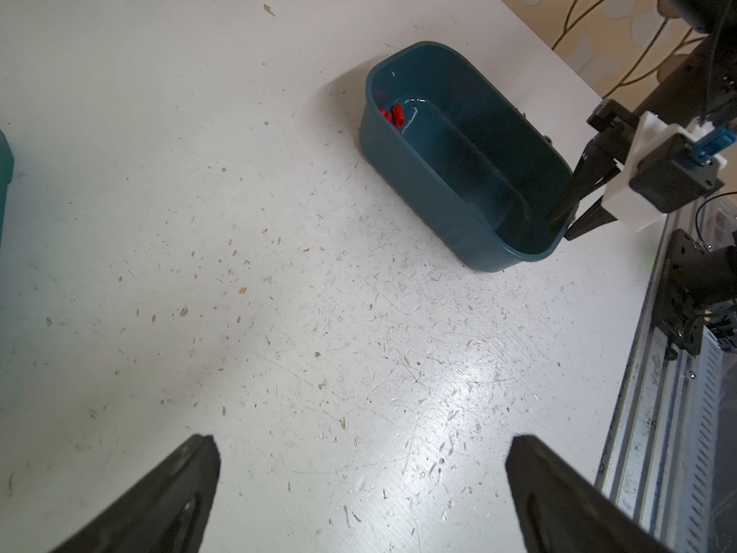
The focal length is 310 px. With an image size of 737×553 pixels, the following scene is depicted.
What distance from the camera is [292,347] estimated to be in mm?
254

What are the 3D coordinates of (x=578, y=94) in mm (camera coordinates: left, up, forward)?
(-375, 304, 555)

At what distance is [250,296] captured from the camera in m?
0.257

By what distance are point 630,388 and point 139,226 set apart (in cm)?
52.2

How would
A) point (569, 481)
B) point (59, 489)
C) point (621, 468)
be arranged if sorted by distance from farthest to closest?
point (621, 468)
point (59, 489)
point (569, 481)

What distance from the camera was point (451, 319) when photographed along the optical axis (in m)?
0.313

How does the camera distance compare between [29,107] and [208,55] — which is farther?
[208,55]

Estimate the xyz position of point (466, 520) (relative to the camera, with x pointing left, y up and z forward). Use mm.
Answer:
(-80, -186, 255)

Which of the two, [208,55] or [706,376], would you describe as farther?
[706,376]

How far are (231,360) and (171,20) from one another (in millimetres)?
343

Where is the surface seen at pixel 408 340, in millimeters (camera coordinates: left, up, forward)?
(-37, -56, 290)

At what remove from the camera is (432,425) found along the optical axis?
271mm

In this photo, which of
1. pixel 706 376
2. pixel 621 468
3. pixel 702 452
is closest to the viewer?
pixel 621 468

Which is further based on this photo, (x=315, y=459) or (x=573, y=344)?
(x=573, y=344)

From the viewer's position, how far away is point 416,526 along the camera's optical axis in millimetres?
241

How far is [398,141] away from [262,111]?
14.9cm

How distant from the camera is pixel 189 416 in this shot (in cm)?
21.7

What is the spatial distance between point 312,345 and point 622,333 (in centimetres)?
38.4

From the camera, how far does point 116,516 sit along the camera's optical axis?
6.3 cm

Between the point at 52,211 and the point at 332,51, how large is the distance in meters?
0.331

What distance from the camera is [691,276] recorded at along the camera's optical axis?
427 mm

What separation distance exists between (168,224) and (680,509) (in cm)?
55.7

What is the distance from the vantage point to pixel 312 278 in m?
0.279
